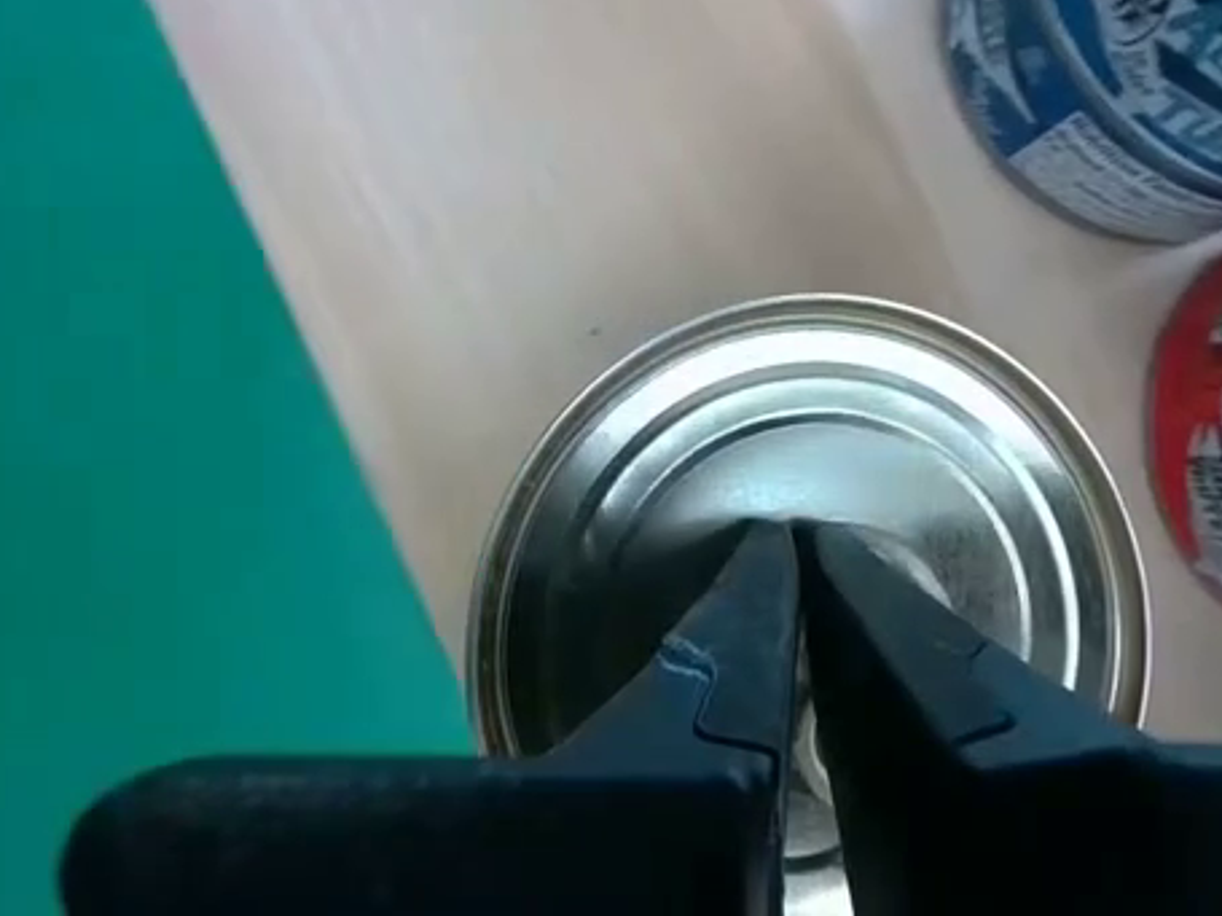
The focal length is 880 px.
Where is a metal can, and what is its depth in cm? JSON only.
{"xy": [817, 406], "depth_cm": 11.4}
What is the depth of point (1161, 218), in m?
0.149
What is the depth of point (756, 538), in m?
0.103
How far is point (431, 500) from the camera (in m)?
0.137
